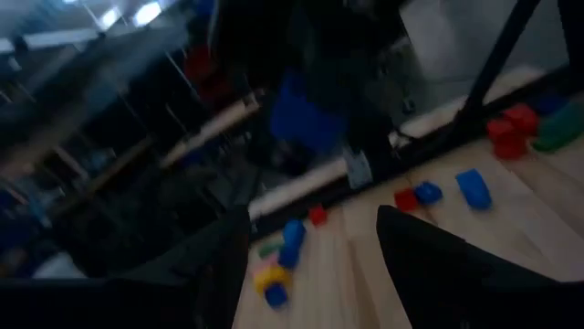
How far in front of the end effector tip, along its axis, is the blue block at (471, 183)? Give it in meters.
Answer: Approximately 0.302 m
Looking down from my wrist, is the blue block at (471, 183) off to my left? (Y/N)
Answer: N
